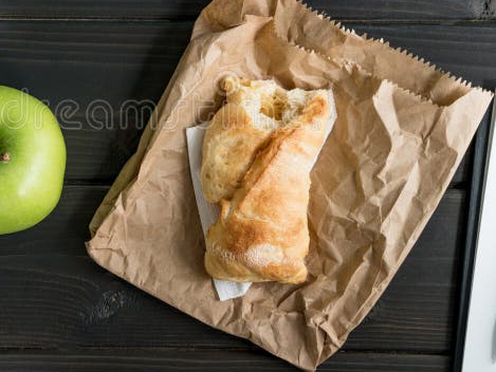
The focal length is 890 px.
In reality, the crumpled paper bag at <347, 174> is 188 millimetres wide.
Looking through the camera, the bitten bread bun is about 529 millimetres away.
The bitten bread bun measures 65 millimetres across.
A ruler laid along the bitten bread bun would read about 120 millimetres.
